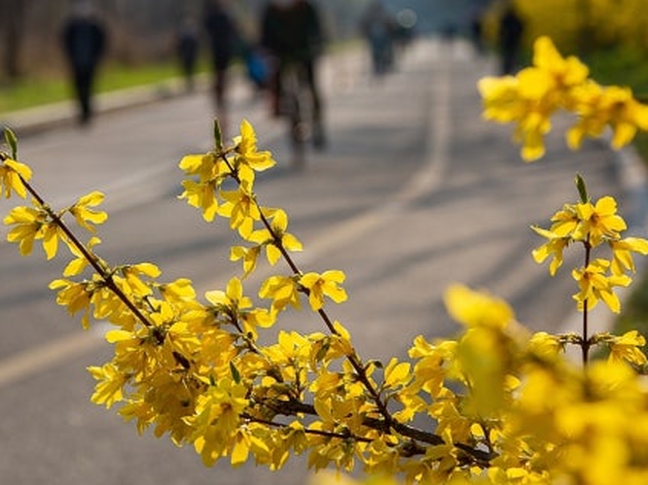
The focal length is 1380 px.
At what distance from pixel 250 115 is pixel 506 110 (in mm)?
20979

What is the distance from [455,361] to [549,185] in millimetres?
11664

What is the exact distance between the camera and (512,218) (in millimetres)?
11035

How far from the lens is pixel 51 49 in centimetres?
3575

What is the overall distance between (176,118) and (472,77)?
15987mm

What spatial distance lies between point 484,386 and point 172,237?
9.49 meters

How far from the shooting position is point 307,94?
52.8 ft

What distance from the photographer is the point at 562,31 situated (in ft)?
104

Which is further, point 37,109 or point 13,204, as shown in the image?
point 37,109

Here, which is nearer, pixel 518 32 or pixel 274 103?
pixel 274 103

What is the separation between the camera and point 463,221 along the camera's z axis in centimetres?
1100

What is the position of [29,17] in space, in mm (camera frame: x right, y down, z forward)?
(-9121, -6992, 43541)

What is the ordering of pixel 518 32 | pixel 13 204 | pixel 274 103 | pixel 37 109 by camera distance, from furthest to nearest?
pixel 518 32, pixel 37 109, pixel 274 103, pixel 13 204

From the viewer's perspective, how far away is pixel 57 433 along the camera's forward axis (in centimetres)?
603

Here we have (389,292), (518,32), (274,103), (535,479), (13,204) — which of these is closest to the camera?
(535,479)

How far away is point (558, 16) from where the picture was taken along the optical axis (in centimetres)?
3211

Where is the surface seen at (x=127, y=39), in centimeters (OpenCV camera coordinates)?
(-593, -617, 4233)

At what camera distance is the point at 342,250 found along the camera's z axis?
9.87 m

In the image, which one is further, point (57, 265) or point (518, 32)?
point (518, 32)

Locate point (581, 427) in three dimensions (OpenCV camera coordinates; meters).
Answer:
(0.19, 0.14, 1.03)

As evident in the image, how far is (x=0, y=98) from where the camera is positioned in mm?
23454

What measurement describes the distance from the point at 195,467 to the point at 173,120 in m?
17.0

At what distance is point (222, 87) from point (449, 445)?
2001 centimetres
